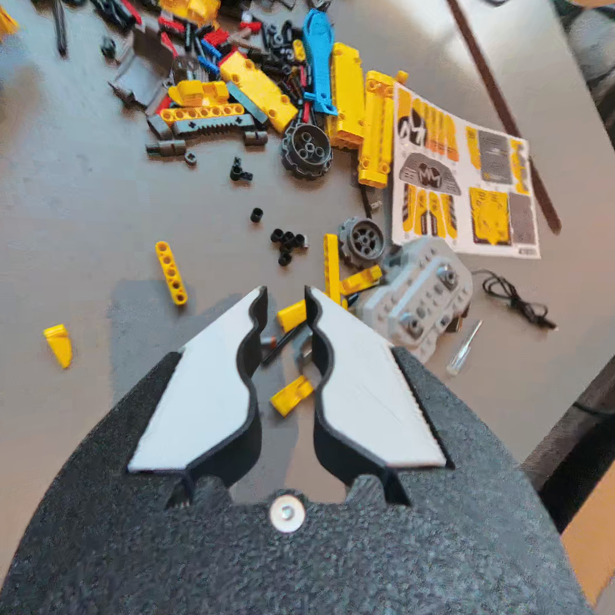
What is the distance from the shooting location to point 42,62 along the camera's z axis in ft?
0.573

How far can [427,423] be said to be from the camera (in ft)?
0.239

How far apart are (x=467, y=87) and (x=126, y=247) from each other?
351 mm

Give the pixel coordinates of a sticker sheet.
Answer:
(462, 179)

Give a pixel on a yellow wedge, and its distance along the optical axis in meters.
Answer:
[58,344], 0.153 meters

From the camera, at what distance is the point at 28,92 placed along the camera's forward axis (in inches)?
6.68

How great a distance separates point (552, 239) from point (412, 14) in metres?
0.262

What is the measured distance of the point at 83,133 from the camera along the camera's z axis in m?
0.178

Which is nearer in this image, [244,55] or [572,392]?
[244,55]

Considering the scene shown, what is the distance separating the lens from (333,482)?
21.2 cm

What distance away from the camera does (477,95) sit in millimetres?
323

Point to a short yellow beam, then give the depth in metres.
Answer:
(171,272), 0.185 metres

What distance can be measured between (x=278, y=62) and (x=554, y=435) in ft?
5.198

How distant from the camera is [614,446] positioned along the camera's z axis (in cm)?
29.4

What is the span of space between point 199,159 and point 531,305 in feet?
1.082

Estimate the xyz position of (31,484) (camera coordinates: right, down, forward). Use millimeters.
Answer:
(-146, 94, 145)

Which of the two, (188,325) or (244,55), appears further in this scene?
(244,55)

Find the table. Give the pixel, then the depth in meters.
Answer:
(47, 202), 0.166 meters

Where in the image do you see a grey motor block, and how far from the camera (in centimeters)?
[420,298], 21.5 centimeters

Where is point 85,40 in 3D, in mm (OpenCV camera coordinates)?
(-138, -165, 186)

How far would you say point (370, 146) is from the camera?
0.788 feet

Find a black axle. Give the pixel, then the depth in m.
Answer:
[282, 344], 0.205 m

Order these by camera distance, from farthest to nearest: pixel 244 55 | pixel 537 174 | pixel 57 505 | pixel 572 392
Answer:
pixel 537 174
pixel 572 392
pixel 244 55
pixel 57 505
